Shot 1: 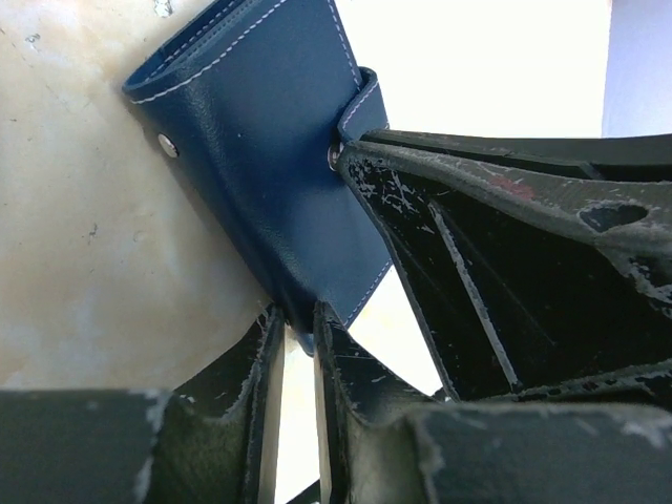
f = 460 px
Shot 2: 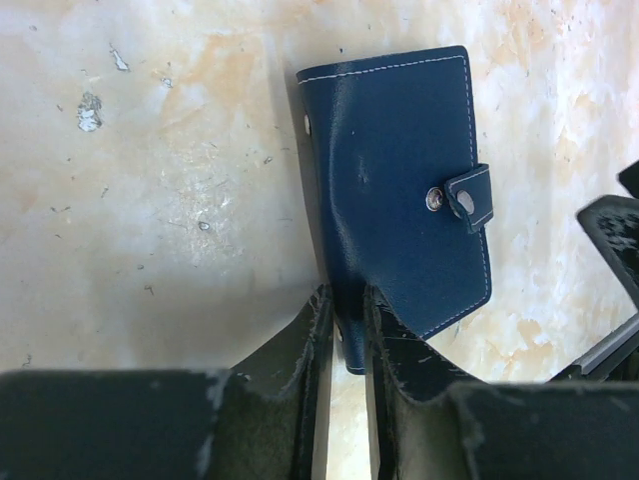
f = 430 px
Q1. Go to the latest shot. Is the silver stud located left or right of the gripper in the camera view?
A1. right

